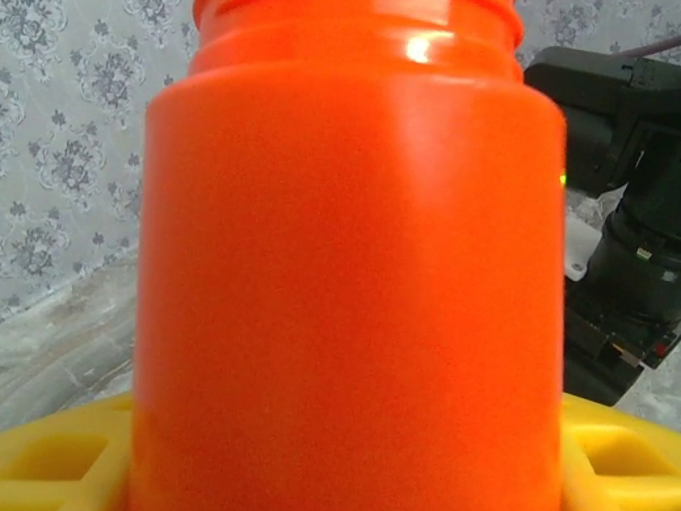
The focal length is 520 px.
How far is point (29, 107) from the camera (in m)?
0.427
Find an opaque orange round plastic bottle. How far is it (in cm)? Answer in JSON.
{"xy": [352, 300], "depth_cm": 4.8}
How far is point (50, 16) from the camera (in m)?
0.416
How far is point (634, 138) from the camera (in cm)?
25.0
